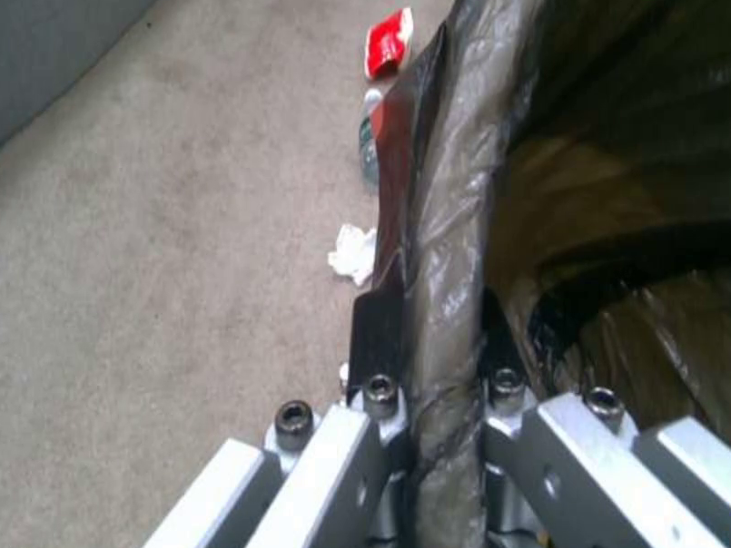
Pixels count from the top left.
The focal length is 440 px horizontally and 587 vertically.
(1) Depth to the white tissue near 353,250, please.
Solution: 62.8 cm
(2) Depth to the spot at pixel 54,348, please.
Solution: 50.5 cm
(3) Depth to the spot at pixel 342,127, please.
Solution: 79.9 cm
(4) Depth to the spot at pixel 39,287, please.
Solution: 54.8 cm
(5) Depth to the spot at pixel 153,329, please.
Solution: 53.2 cm
